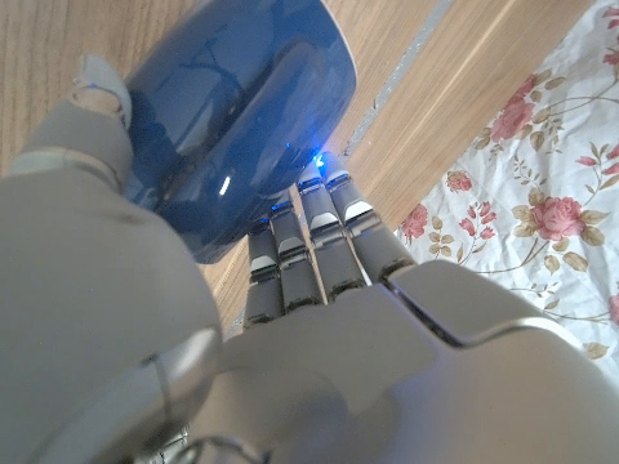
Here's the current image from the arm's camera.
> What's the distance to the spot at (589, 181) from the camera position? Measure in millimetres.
About 402 mm
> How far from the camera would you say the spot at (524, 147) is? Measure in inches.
About 18.2 in
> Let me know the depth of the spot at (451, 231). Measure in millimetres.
About 522 mm
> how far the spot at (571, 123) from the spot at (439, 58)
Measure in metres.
About 0.228 m
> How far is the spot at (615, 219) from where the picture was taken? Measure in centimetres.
About 38.0 cm
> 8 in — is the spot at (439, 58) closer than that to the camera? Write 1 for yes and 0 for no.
0
